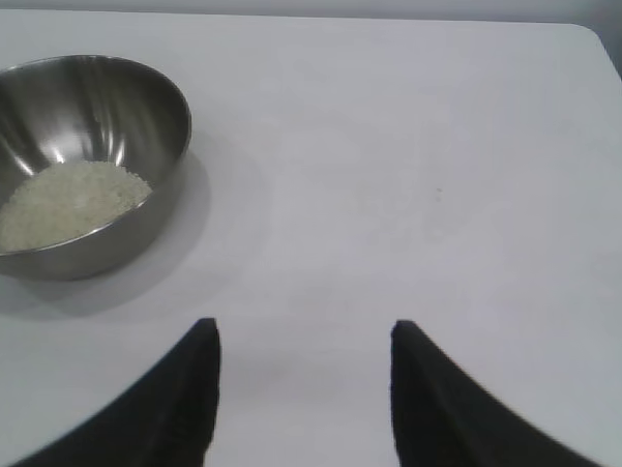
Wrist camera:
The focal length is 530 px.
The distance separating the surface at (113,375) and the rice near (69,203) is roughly 6.2 inches.
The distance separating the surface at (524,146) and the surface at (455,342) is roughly 8.4 inches.
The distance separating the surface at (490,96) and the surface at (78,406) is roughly 17.4 inches.
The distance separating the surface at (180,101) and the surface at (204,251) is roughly 4.5 inches.
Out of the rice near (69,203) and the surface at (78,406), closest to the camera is the surface at (78,406).
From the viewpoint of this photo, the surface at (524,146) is 18.6 inches away.
